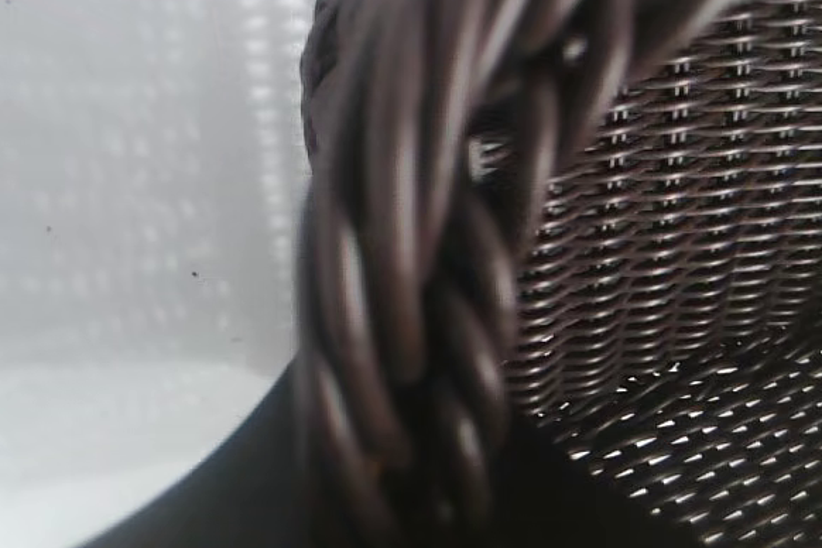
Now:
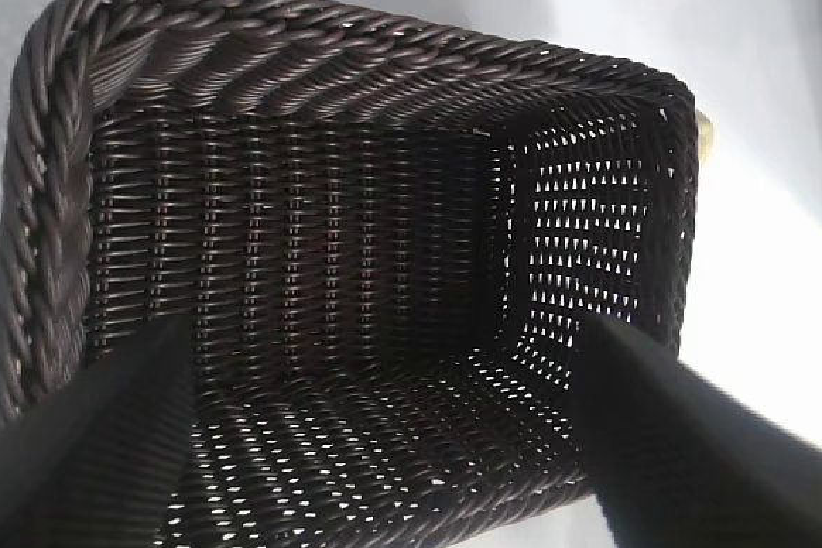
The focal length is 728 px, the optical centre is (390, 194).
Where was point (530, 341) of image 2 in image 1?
out of view
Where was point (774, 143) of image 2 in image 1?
out of view
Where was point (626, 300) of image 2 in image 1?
out of view
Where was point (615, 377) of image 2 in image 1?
on the gripper
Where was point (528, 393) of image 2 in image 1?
out of view
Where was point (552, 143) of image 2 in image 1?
out of view
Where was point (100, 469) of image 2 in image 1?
on the gripper
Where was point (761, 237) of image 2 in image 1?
out of view
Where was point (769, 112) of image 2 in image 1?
out of view
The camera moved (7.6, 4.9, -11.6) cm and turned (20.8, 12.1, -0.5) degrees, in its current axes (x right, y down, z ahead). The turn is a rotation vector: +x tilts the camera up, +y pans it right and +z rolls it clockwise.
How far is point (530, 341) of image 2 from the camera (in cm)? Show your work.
In image 1: out of view, so can't triangulate
Depth by eye ~ 37.2 cm
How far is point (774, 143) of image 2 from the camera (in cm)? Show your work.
In image 1: out of view, so can't triangulate
Depth by eye ~ 53.8 cm
